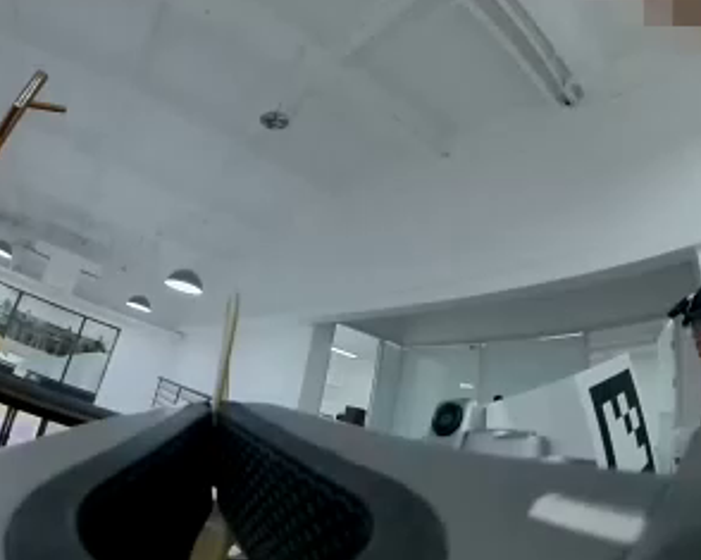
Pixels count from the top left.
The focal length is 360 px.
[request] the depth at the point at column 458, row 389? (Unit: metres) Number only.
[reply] 4.78
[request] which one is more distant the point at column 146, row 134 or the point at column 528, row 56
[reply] point at column 146, row 134
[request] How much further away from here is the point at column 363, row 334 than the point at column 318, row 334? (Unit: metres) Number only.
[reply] 0.86
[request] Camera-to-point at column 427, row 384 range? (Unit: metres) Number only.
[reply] 5.10
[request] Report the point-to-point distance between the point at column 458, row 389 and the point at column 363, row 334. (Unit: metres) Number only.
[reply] 1.46
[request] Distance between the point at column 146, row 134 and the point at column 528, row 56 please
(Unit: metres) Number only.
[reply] 3.59
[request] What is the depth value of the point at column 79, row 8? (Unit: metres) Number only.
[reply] 1.83
